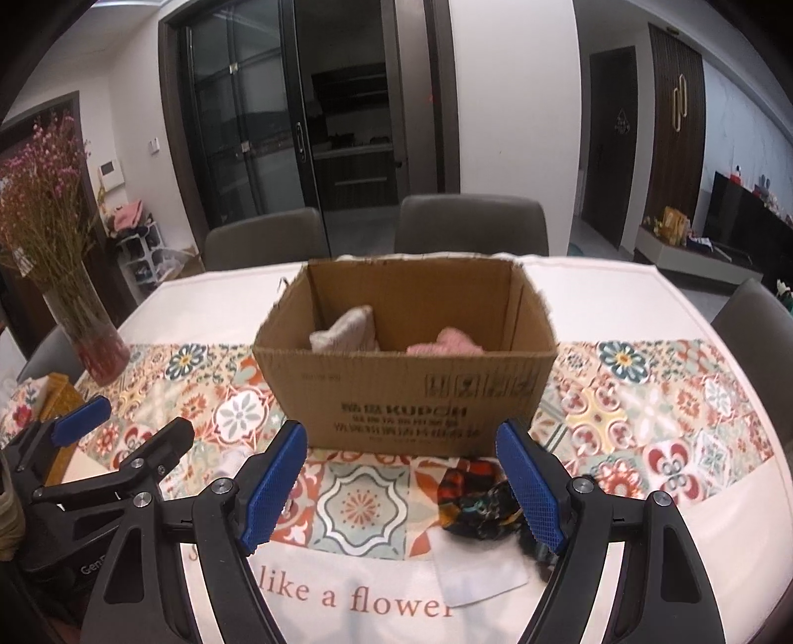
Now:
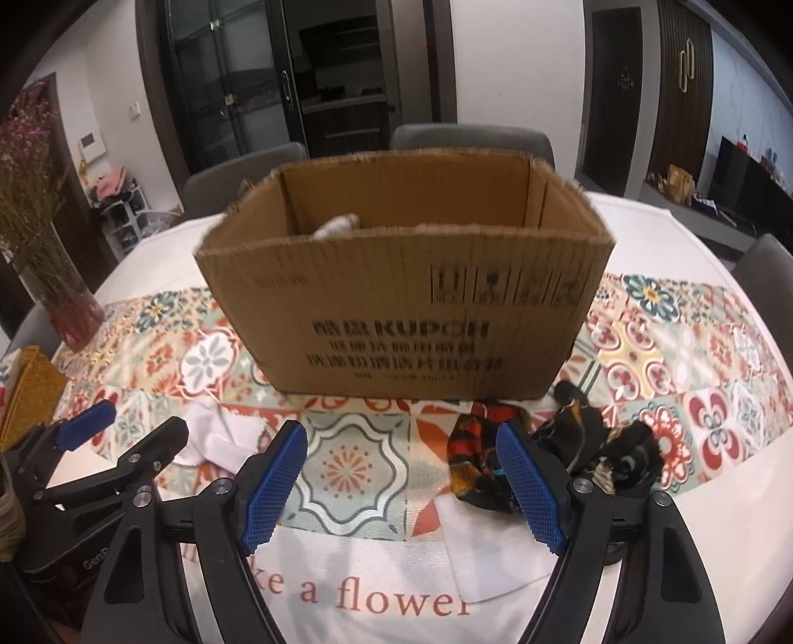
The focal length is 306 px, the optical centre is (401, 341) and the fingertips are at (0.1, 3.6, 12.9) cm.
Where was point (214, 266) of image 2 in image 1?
[269, 360]
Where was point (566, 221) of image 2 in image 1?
[532, 325]
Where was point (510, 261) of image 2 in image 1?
[479, 372]
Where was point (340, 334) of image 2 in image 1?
[361, 412]
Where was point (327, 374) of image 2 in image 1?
[348, 436]
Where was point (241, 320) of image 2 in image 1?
[285, 397]
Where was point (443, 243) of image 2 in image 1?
[434, 363]
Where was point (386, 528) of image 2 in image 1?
[390, 550]
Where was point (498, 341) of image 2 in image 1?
[475, 419]
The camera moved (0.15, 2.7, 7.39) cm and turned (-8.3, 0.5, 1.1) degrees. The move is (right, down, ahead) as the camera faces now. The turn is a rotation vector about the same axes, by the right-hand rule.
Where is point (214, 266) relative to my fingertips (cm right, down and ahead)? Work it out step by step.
Same point in image 1: (269, 360)
Lens distortion: too large to triangulate
Estimated depth ≈ 14.5 cm
Right of the camera ≈ -10.5 cm
Down from the camera ≈ -4.2 cm
Offset = (right, down, depth) - fingertips = (-10.5, -4.2, 14.5) - (0.1, 3.6, 12.9) = (-10.6, -7.8, 1.6) cm
Between the fingers? no
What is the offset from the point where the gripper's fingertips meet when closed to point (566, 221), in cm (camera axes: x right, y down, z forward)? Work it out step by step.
Same point in image 1: (532, 325)
Lens distortion: too large to triangulate
Estimated depth ≈ 17.0 cm
Right of the camera ≈ 10.9 cm
Down from the camera ≈ -7.9 cm
Offset = (right, down, depth) - fingertips = (10.9, -7.9, 17.0) - (0.1, 3.6, 12.9) = (10.8, -11.5, 4.1) cm
Between the fingers? no
